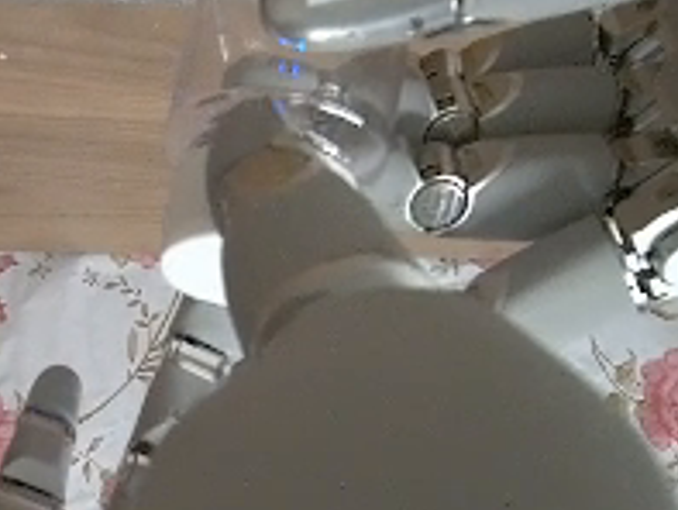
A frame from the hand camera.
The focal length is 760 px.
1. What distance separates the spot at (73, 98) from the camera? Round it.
0.41 meters
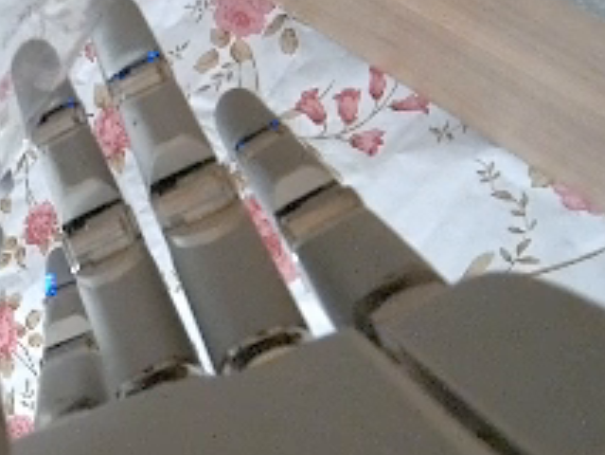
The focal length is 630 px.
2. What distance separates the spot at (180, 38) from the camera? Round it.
0.61 meters
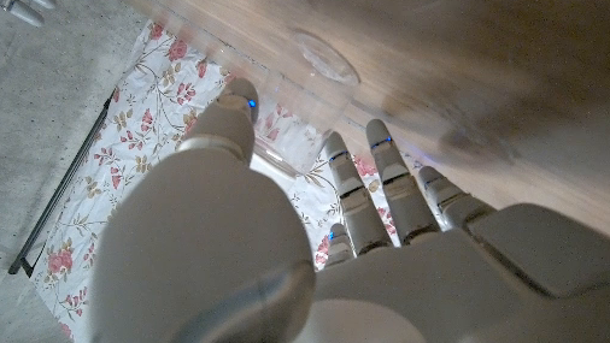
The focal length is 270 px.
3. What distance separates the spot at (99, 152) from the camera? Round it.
0.79 meters
